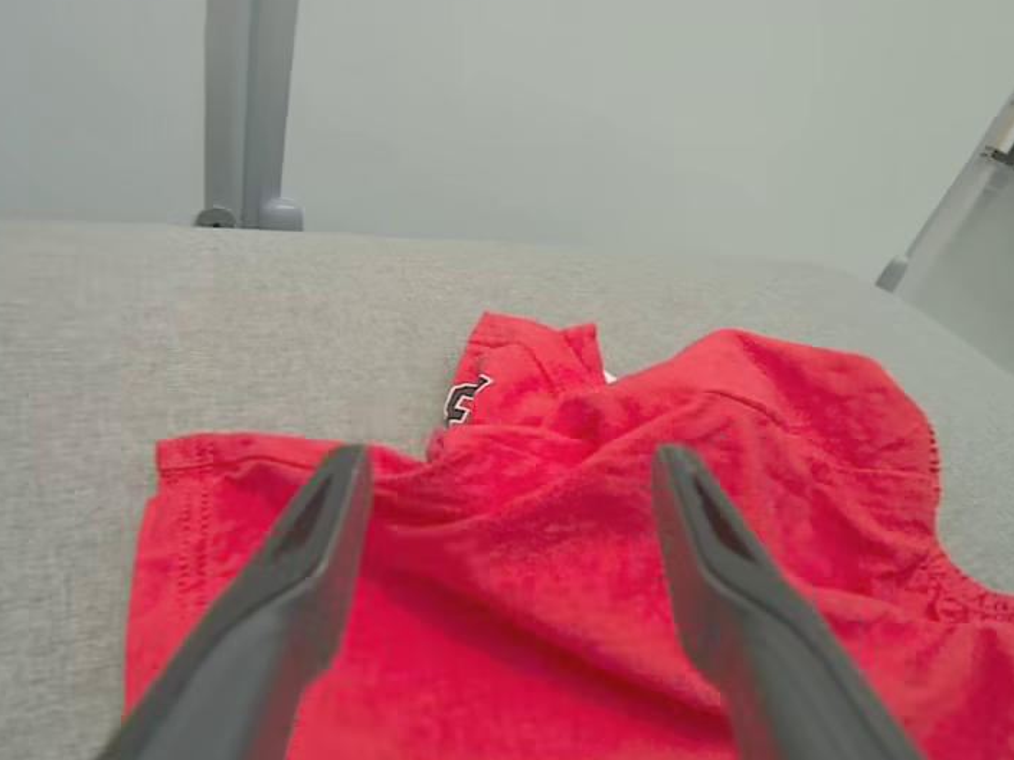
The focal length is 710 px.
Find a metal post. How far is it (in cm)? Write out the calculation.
Pixel: (245, 78)
Edges: (204, 78), (289, 81)
Apparent size = sqrt((289 - 204)^2 + (81 - 78)^2) = 85 px
Physical size ≈ 6.6 cm
Depth = focal length * physical size / apparent size = 710 * 6.6 / 85 = 55.1 cm
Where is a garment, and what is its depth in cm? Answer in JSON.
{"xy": [576, 622], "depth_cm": 17.6}
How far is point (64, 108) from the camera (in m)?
0.515
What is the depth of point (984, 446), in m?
0.372
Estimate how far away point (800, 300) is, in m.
0.460
